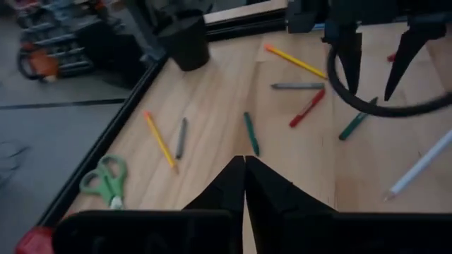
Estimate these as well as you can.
Of two statements, 'the red crayon seen at (320,94) is left of the centre' and 'the red crayon seen at (320,94) is right of the centre', which is true, the second or the first?
(1) the first (2) the second

(2)

If this photo were rotated 180 degrees, which would then sit nearer the bottom edge, the red crayon seen at (320,94) or the grey crayon seen at (179,152)?
(1) the red crayon (2) the grey crayon

(1)

If this image were rotated 180 degrees, on which side of the yellow pencil seen at (269,46) would the grey crayon seen at (179,152) be, left or right?
(1) left (2) right

(2)

Suppose a robot must pull the red crayon seen at (320,94), not push it, so it lines up with the image centre. Which side of the red crayon seen at (320,94) should the gripper hold, left or right?
(1) left (2) right

(1)

If a card slides sideways across the lens and the yellow pencil seen at (269,46) is still visible after the grey crayon seen at (179,152) is hidden, which side did the card come from, right or left?
(1) left (2) right

(1)

